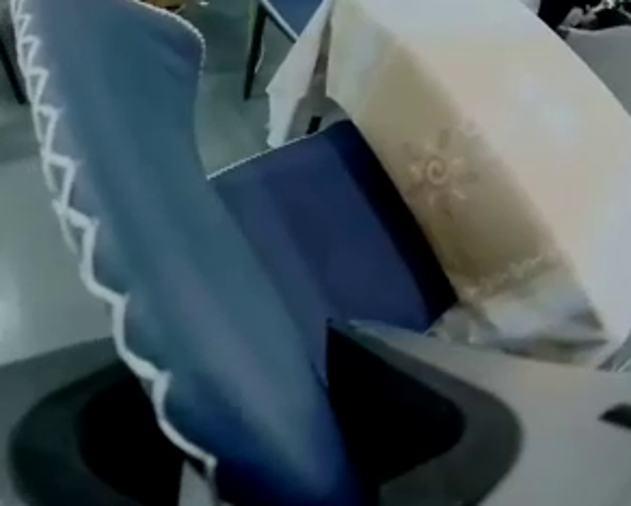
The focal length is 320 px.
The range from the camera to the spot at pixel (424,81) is 37.1 centimeters.
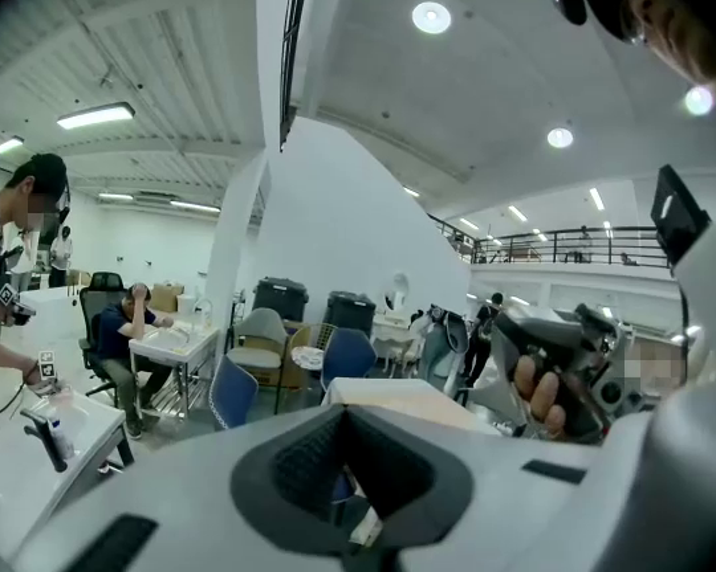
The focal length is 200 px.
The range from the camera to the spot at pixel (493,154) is 475.0 centimeters.
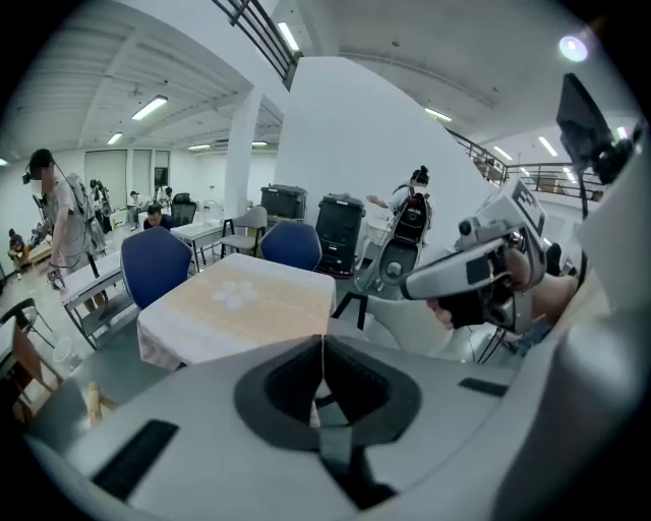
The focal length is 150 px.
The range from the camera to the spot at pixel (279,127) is 304.5 centimeters.
